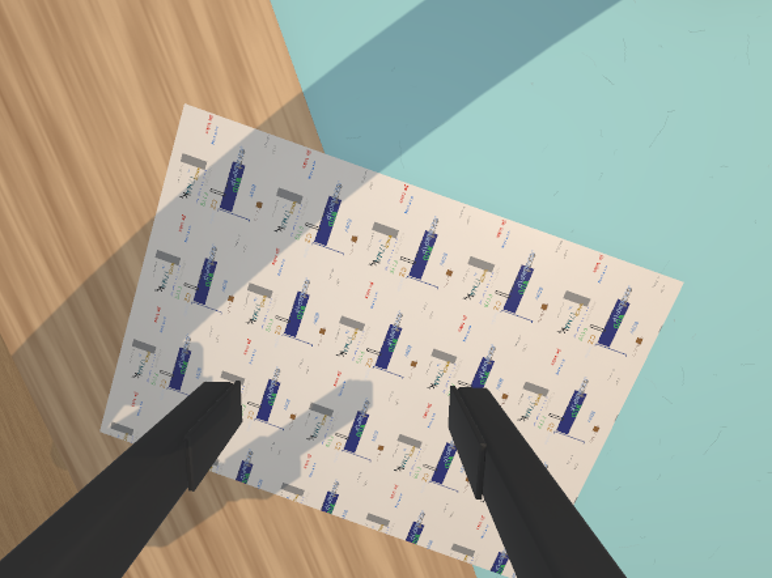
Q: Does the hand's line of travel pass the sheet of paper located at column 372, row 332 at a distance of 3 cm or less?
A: Yep
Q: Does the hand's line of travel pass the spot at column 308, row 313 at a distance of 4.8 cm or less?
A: Yep
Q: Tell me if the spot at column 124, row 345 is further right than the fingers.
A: Nope
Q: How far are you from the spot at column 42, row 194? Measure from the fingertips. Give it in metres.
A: About 0.219 m
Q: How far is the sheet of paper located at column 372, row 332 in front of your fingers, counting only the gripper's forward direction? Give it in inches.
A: About 2.8 in
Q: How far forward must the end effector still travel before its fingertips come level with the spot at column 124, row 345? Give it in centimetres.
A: About 7.5 cm
